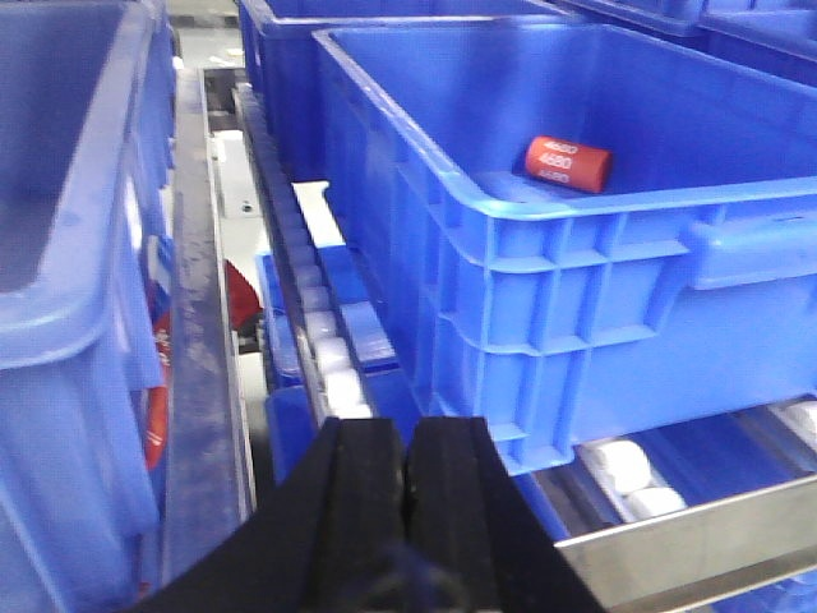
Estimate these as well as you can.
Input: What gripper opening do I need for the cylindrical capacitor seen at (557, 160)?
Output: Roughly 0.044 m
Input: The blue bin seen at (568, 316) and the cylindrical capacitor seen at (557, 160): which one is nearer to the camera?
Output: The blue bin
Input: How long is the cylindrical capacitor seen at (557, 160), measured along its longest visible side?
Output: Roughly 0.094 m
